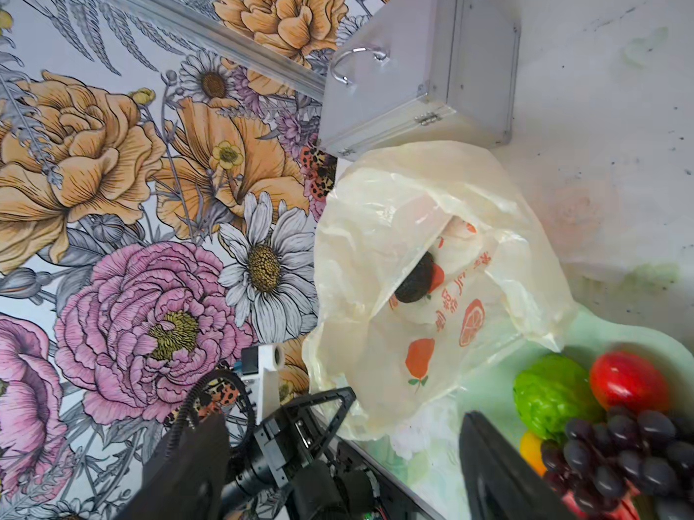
* **the red fruit at (627,383) forward distance from tips along the gripper's pointing direction:** 113 millimetres
* **the red fruit at (627,383) lateral offset from jaws:** right by 215 millimetres
